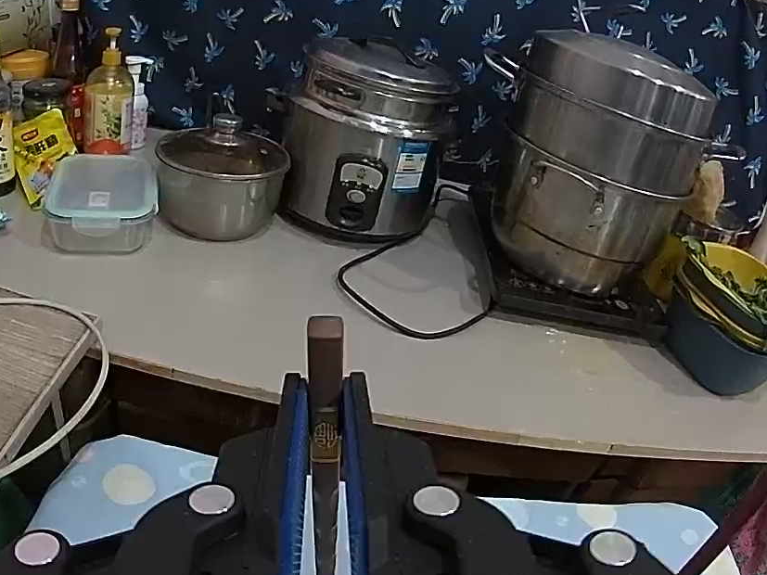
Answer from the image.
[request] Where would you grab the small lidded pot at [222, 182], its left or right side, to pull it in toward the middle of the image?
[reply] Right.
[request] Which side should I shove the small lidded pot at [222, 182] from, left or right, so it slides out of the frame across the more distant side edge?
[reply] Left.
